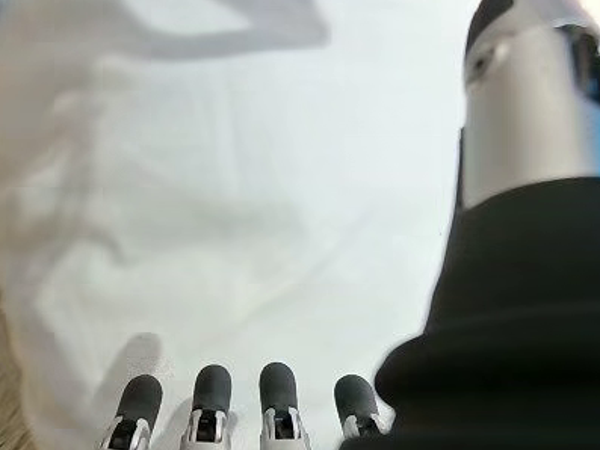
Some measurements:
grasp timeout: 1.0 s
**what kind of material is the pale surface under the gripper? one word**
Fabric

**Is the spot at (212, 103) more than 0.45 meters from where the picture was taken?**
nope

**Estimate the distance between the camera and the spot at (200, 89). [m] A rough figure will do.**
0.24

**From where this photo was taken, how far away is the sheet seen at (218, 168) (m)? A rough figure will do.**
0.23

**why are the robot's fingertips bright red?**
They aren't red, the fingertips are black.

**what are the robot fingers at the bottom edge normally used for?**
gripping and holding objects

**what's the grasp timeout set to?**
1.0 s

